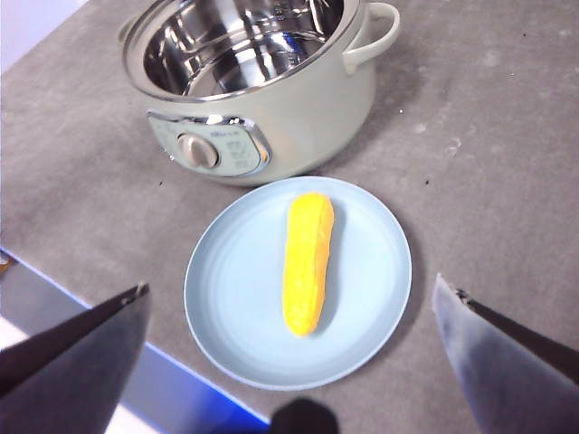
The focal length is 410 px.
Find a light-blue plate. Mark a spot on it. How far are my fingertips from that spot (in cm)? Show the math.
Where the fingertips would meet: pixel (296, 294), depth ≈ 13.4 cm
Light-blue plate: pixel (240, 330), depth ≈ 35.9 cm
Ahead = object depth − fingertip depth = 35.9 − 13.4 = 22.5 cm
Right of the fingertips ≈ -5.0 cm
Down from the fingertips ≈ 7.5 cm
Distance = √(ahead² + right² + down²) = √(22.5² + (-5.0)² + 7.5²) = 24.2 cm
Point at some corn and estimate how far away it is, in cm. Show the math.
Position in the image: (310, 217)
Edges: (300, 336), (313, 192)
Size in the image = √((313 − 300)² + (336 − 192)²) = 145 px
True size ≈ 13.0 cm
Depth = focal length × true size / size in the image = 410 × 13.0 / 145 = 36.8 cm
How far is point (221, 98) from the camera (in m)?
0.333
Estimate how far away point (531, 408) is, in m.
0.089
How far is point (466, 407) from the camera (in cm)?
29.3
